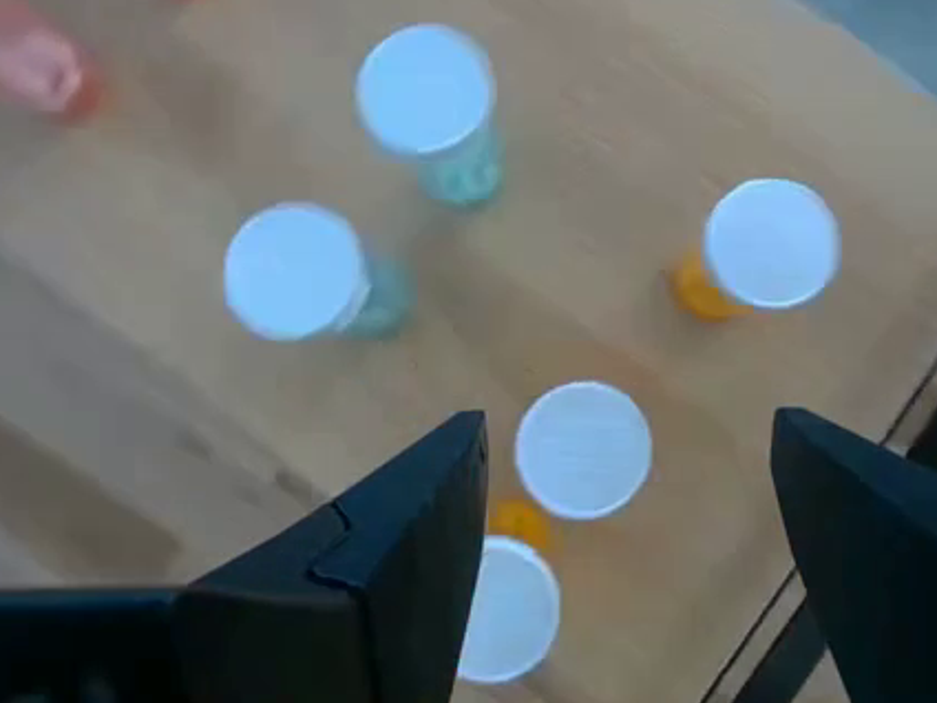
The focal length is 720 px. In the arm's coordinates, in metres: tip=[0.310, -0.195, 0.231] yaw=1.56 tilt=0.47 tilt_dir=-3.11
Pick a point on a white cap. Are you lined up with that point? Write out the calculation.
White cap: at (582, 438)
Going straight down, the gripper lands at: (629, 428)
Gap right in the image ≈ -0.009 m
Gap up in the image ≈ -0.002 m
Image right, in the arm's axes = (cos(yaw), sin(yaw)) = (cos(1.56), sin(1.56)) = (0.011, 1.000)
Image up, in the arm's axes = (-sin(yaw), cos(yaw)) = (-1.000, 0.011)
Move = gap right × image right + gap up × image up = -0.009 × (0.011, 1.000) + (-0.002) × (-1.000, 0.011) = (0.002, -0.009) m
Goal = tip + move = (0.310, -0.195) + (0.002, -0.009) = (0.312, -0.204) m
Distance to move = √(0.002² + (-0.009)²) = 0.009 m
Lined up (within 0.02 m)? 0.009 < 0.02, so yes
